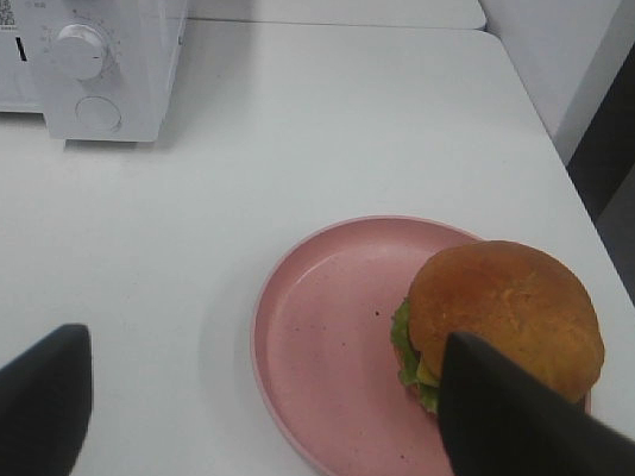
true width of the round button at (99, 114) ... 3 centimetres
